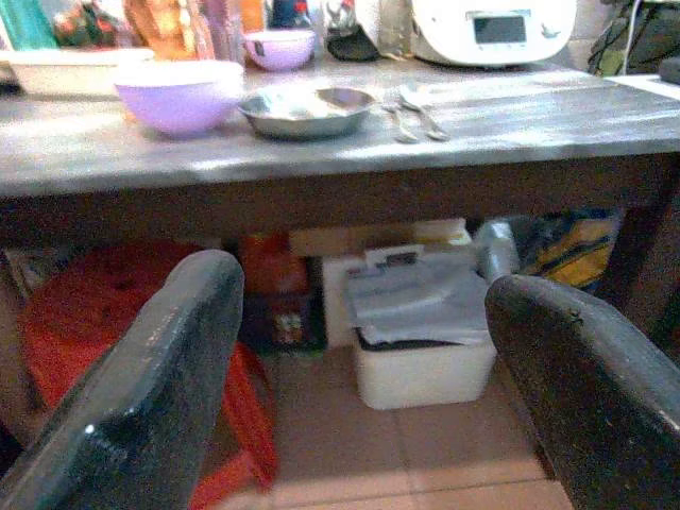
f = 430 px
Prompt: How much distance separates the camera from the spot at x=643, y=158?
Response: About 17.9 inches

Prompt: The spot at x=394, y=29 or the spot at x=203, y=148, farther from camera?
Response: The spot at x=394, y=29

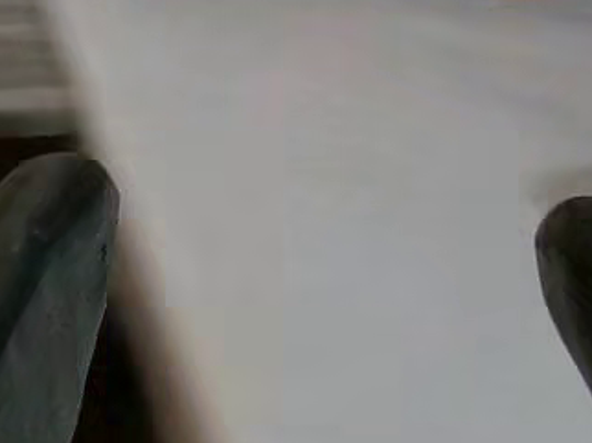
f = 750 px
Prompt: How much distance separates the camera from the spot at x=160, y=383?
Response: About 9.5 inches

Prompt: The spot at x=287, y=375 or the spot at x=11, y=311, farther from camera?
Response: The spot at x=287, y=375

